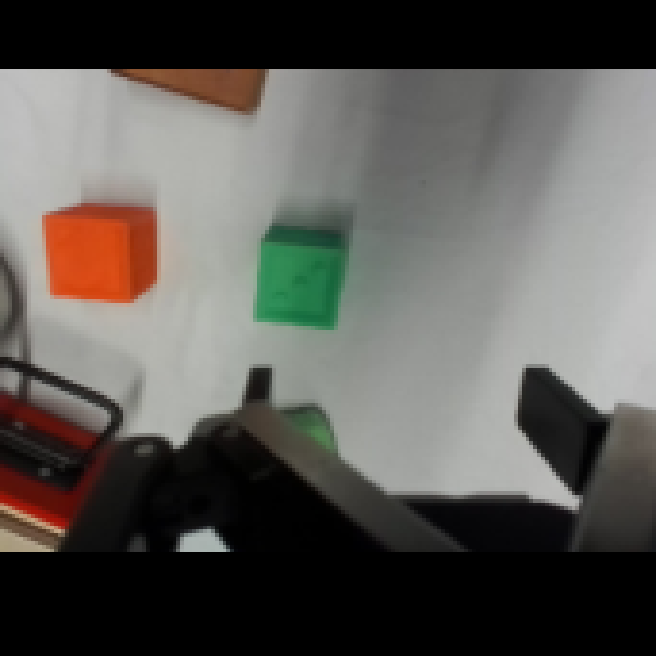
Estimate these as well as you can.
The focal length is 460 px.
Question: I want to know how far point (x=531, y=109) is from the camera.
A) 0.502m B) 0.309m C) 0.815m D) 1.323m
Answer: B

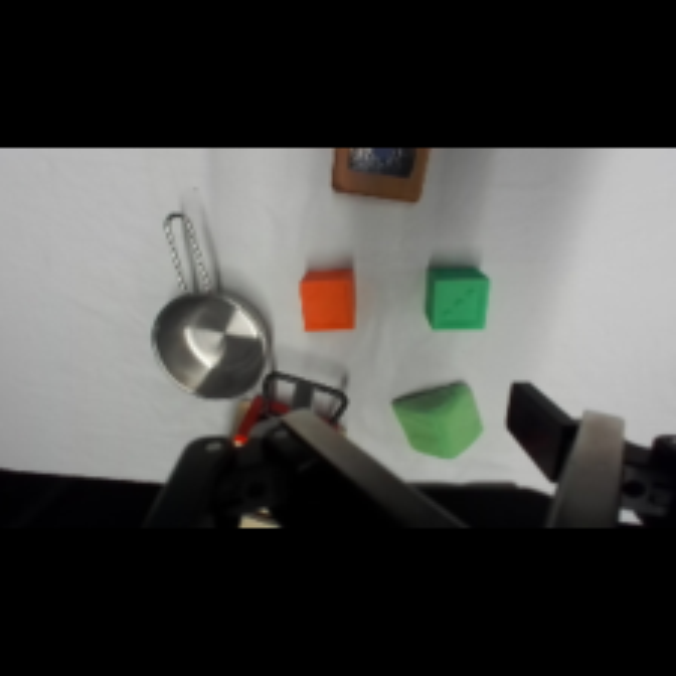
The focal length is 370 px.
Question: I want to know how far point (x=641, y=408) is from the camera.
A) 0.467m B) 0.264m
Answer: A

